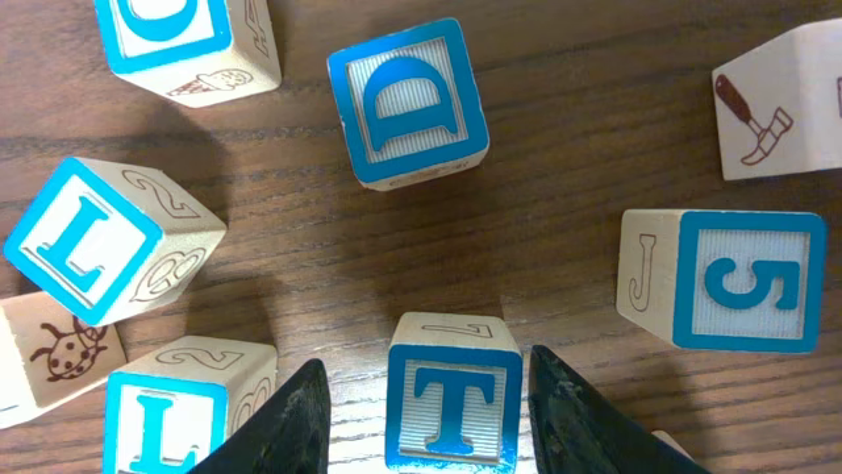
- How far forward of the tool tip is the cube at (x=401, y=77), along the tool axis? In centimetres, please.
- Around 2.6 cm forward.
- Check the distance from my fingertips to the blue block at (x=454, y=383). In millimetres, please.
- Close to 9 mm.
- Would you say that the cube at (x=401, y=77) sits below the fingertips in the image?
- No.
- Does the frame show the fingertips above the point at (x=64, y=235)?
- No.
